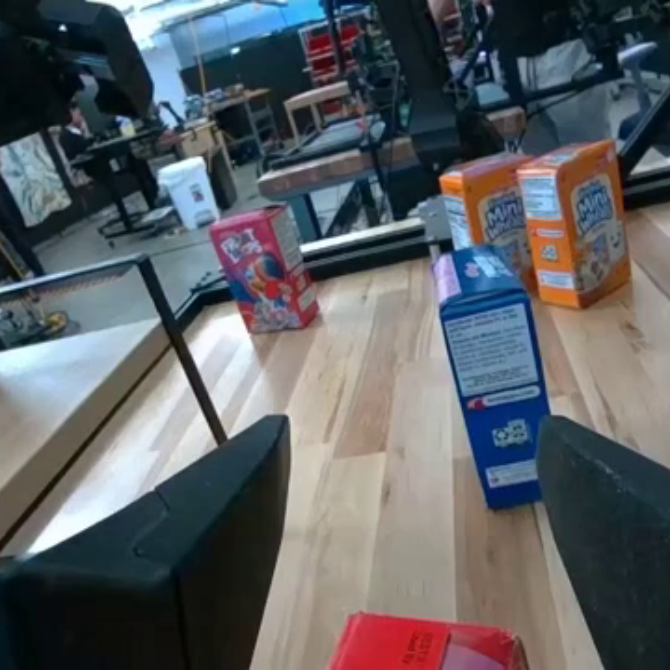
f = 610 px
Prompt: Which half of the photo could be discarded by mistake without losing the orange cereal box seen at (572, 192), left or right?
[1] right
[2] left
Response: 2

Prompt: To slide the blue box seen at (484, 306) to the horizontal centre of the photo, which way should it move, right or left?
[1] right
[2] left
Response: 2

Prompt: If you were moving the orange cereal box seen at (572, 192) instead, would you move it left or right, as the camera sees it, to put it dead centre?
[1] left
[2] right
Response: 1

